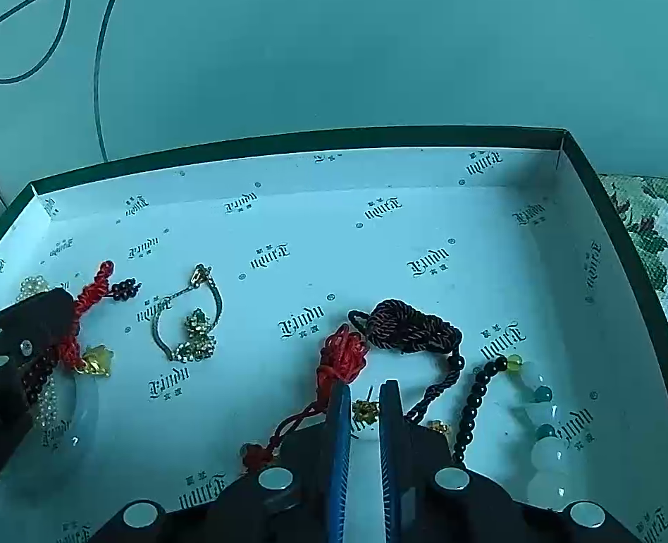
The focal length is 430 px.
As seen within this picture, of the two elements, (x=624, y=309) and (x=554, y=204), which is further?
(x=554, y=204)

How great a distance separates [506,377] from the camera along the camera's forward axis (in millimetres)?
141

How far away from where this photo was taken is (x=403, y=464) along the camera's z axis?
0.083 m

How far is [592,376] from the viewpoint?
13.4 cm

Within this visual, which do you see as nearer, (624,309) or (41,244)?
(624,309)

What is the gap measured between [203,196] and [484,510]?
0.713 feet

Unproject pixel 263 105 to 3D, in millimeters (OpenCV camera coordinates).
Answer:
(-45, -104, 258)

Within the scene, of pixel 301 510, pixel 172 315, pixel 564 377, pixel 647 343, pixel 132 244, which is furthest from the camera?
pixel 132 244

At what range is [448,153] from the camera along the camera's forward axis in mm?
203

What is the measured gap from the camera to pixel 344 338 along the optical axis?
15.0 cm

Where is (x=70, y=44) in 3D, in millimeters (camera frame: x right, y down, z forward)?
(-182, -155, 225)

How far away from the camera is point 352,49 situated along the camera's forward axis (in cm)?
22.7

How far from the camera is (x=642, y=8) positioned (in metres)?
0.172

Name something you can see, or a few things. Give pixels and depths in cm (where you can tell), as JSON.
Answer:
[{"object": "bead bracelet", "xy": [534, 418]}, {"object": "gold pendant", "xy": [97, 360], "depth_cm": 17.1}, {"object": "clear bangle", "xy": [69, 432]}, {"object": "dark braided cord", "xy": [414, 326]}]

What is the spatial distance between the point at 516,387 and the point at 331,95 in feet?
0.642

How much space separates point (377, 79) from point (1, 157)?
33.0 centimetres

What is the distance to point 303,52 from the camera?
0.756 feet

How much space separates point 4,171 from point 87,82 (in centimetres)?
14.7
